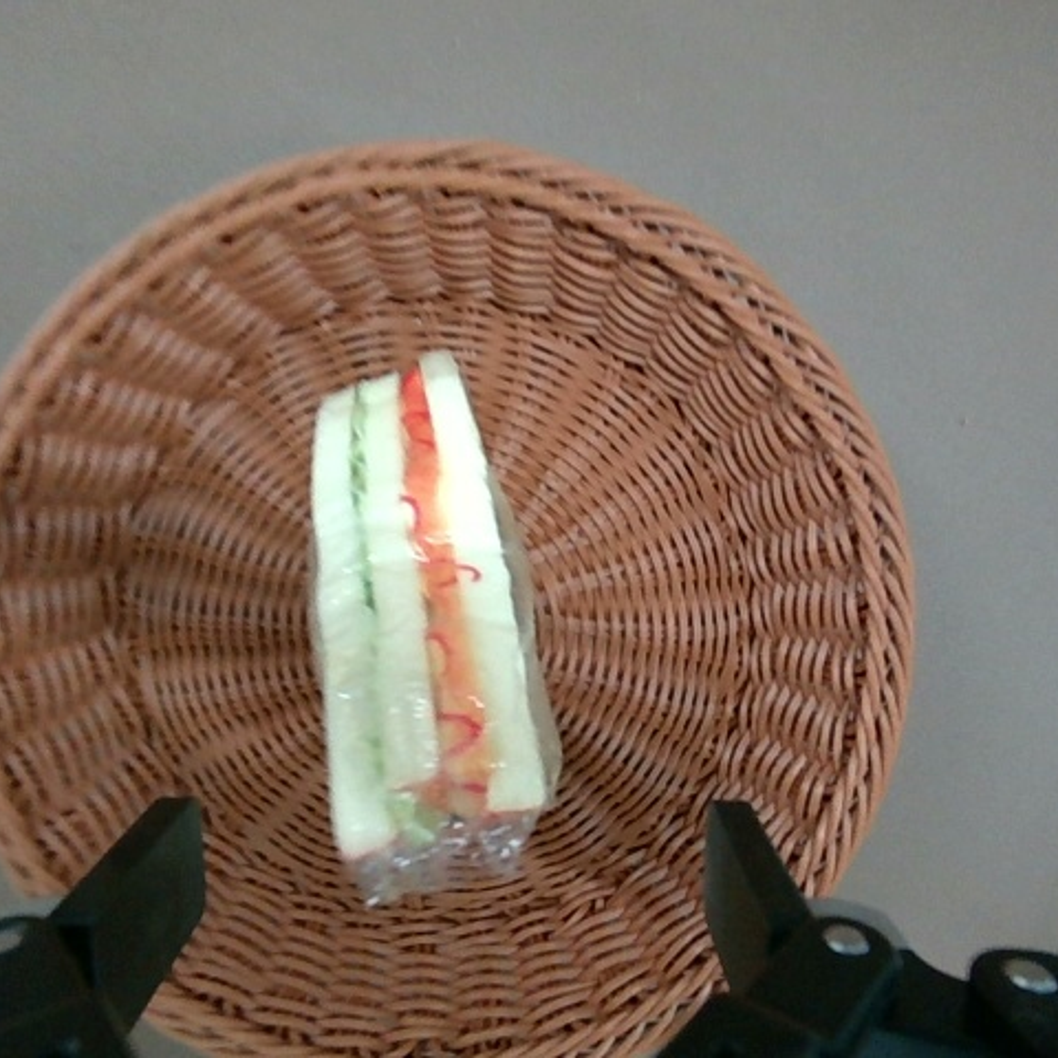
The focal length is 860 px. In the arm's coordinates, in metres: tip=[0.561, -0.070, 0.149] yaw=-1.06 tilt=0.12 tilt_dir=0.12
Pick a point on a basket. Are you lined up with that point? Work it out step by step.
Basket: at (686, 452)
Going straight down, the gripper lands at: (463, 775)
Error right in the image ~ 0.075 m
Error up in the image ~ 0.074 m
Image right, in the arm's axes = (cos(yaw), sin(yaw)) = (cos(-1.06), sin(-1.06)) = (0.489, -0.872)
Image up, in the arm's axes = (-sin(yaw), cos(yaw)) = (0.872, 0.489)
Move = error right * image right + error up * image up = 0.075 * (0.489, -0.872) + 0.074 * (0.872, 0.489) = (0.101, -0.029) m
New position = tip + move = (0.561, -0.070) + (0.101, -0.029) = (0.662, -0.099) m
Length of the move = sqrt(0.101**2 + (-0.029)**2) = 0.105 m
Lined up (within 0.02 m)? 0.105 >= 0.02, so no
